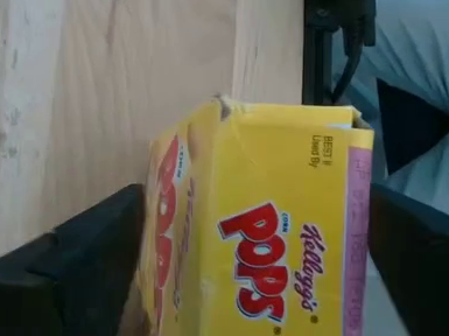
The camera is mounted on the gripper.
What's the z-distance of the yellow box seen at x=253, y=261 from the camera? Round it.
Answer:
3in
